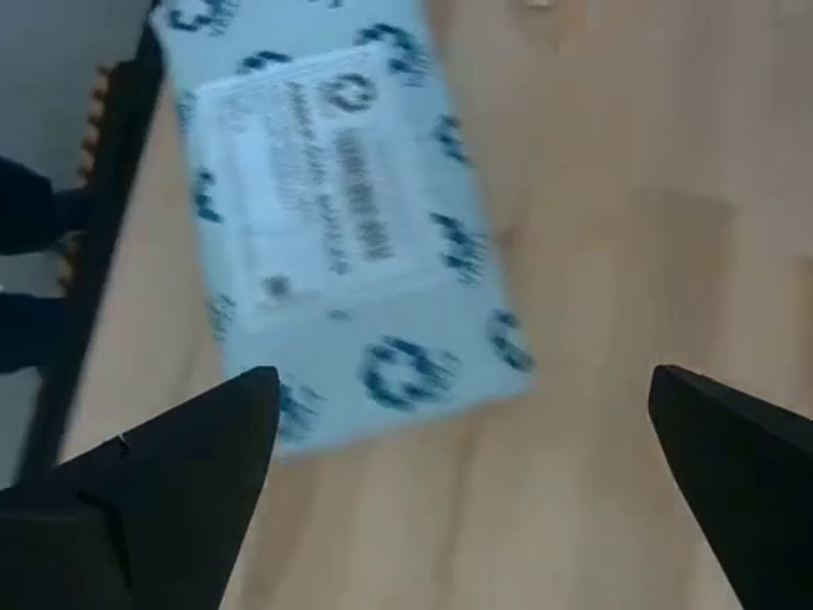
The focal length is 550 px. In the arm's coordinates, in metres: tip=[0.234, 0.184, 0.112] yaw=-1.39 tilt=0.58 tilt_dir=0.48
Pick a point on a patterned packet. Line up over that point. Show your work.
Patterned packet: at (356, 285)
Spot straight below the gripper: (510, 405)
Offset right in the picture ≈ -0.051 m
Offset up in the picture ≈ 0.042 m
Picture right, in the arm's axes = (cos(yaw), sin(yaw)) = (cos(-1.39), sin(-1.39)) = (0.180, -0.984)
Picture up, in the arm's axes = (-sin(yaw), cos(yaw)) = (0.984, 0.180)
Move = offset right · picture right + offset up · picture up = -0.051 · (0.180, -0.984) + 0.042 · (0.984, 0.180) = (0.032, 0.058) m
Goal = tip + move = (0.234, 0.184) + (0.032, 0.058) = (0.266, 0.242) m
Distance to move = √(0.032² + 0.058²) = 0.066 m
Already lined up (within 0.02 m)? 0.066 ≥ 0.02, so no
